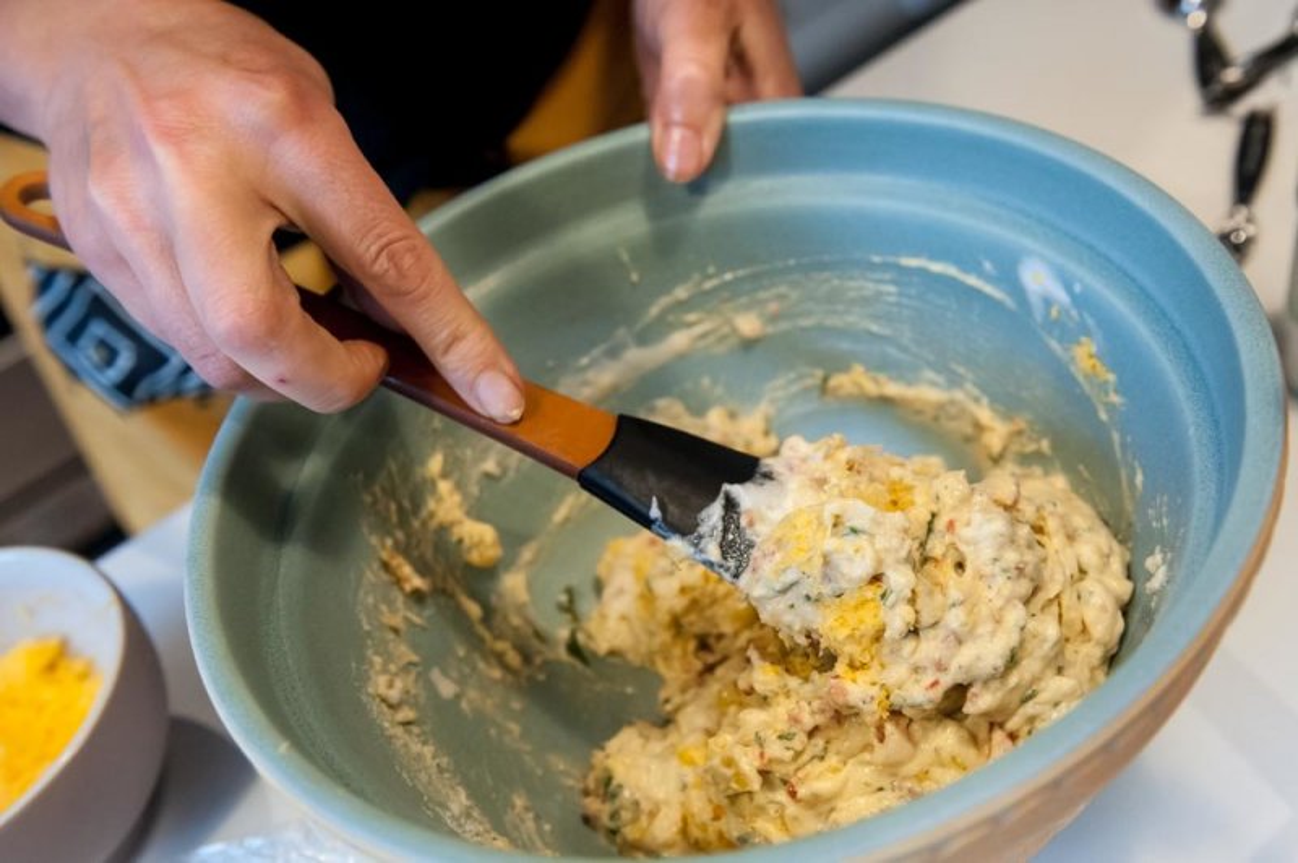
1. Checking: how far is the creamy food mixture at (847, 643) from my camera right now?
A. 25 centimetres
B. 218 centimetres
C. 106 centimetres
D. 51 centimetres
D
2. please estimate depth for the point at (1172, 124)
A. 159 centimetres
B. 72 centimetres
B
3. What's the z-distance of the point at (1243, 639) from the camera?
A. 27 centimetres
B. 114 centimetres
C. 56 centimetres
C
4. What distance separates the point at (808, 198) from the camera?
A. 365 centimetres
B. 201 centimetres
C. 61 centimetres
D. 110 centimetres
C
5. What's the distance from my viewpoint to the point at (599, 292)?
A. 39 centimetres
B. 98 centimetres
C. 62 centimetres
D. 156 centimetres
C
